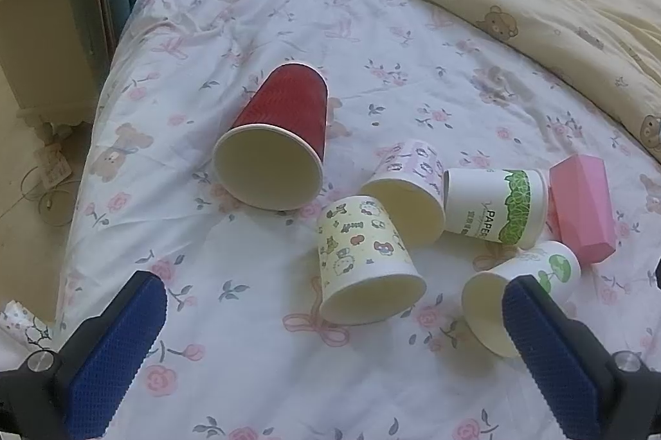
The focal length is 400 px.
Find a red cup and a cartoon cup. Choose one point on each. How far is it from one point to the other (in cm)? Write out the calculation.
Red cup: pixel (268, 158), depth ≈ 28.6 cm
Cartoon cup: pixel (371, 279), depth ≈ 22.1 cm
Difference across the image ≈ 9.9 cm
Depth difference = 28.6 - 22.1 = 6.5 cm
Total distance = √(difference across the image² + depth difference²) = √(9.9² + 6.5²) = 11.8 cm
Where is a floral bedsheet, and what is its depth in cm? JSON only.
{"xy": [265, 424], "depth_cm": 19.9}
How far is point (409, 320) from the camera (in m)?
0.272
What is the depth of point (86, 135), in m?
0.927
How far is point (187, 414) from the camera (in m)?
0.189
